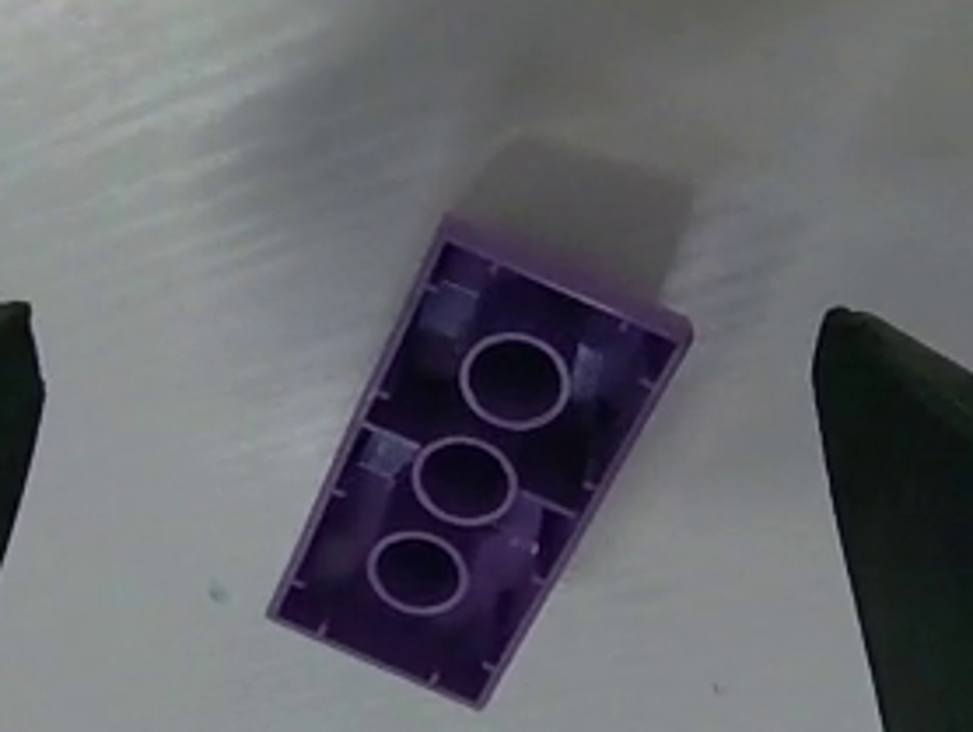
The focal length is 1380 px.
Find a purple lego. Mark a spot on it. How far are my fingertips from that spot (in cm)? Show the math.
Where the fingertips would meet: at (421, 345), depth: about 14.9 cm
Purple lego: at (519, 380), depth: about 16.4 cm
Ahead = object depth - fingertip depth = 16.4 - 14.9 = 1.5 cm
Right of the fingertips: about 1.1 cm
Down from the fingertips: about 0.6 cm
Distance = sqrt(ahead^2 + right^2 + down^2) = sqrt(1.5^2 + 1.1^2 + 0.6^2) = 2.0 cm
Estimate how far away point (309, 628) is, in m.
0.179
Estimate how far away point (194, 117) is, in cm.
18.0
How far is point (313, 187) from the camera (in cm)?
18.1
